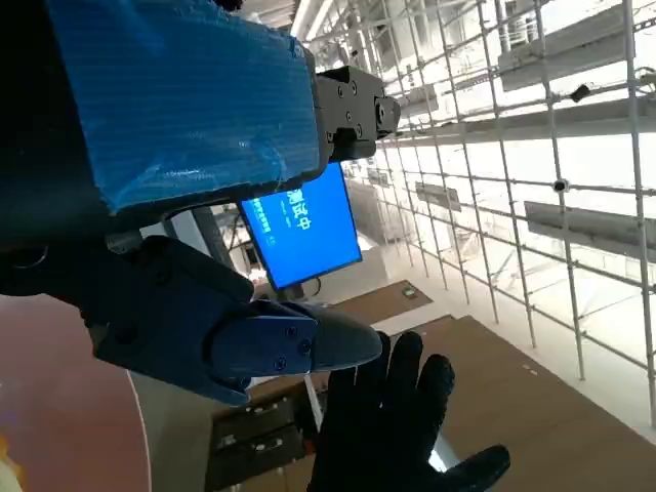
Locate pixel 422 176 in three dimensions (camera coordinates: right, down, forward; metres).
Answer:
(1.071, -0.800, 4.476)

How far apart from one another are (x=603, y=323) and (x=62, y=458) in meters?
3.29

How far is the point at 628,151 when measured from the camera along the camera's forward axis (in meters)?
2.20

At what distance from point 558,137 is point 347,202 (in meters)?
1.98

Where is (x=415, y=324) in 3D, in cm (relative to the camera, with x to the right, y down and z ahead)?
(84.9, 72.3, 383.5)

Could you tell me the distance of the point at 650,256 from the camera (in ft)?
7.42

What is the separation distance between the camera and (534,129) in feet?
9.08

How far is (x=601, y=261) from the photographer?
2669 mm

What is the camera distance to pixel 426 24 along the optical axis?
3.52m

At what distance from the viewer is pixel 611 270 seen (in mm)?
2611

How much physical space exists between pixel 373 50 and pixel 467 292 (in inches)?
110.65

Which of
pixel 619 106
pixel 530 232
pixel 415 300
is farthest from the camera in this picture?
pixel 415 300

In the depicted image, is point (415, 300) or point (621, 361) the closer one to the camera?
point (621, 361)

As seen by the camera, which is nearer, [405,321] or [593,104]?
[593,104]

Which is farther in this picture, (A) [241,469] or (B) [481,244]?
(B) [481,244]

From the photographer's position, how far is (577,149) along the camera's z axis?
251.6 cm

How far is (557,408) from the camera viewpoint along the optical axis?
93.10 inches

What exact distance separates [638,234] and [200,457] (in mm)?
2996

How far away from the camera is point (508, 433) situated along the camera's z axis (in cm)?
228.8

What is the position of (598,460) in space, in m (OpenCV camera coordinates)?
(1.364, 1.066, 2.001)

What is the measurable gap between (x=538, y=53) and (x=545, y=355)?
6.896ft

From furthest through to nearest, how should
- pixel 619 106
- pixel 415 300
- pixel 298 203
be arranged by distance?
pixel 415 300 > pixel 619 106 > pixel 298 203

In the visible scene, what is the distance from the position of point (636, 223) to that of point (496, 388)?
4.267 ft
